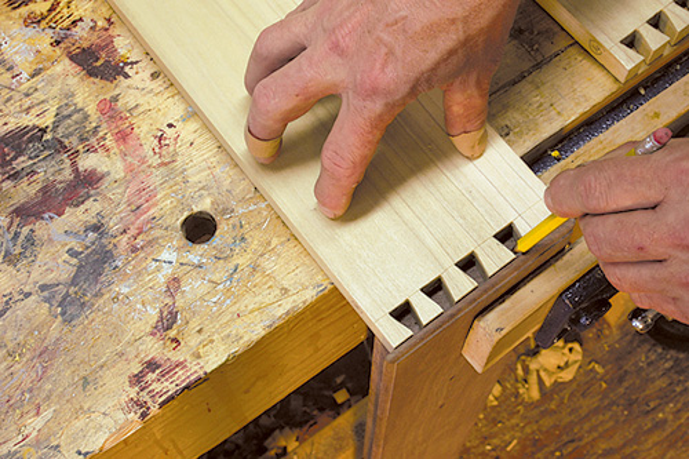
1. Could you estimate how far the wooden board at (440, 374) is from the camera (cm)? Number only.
50.4
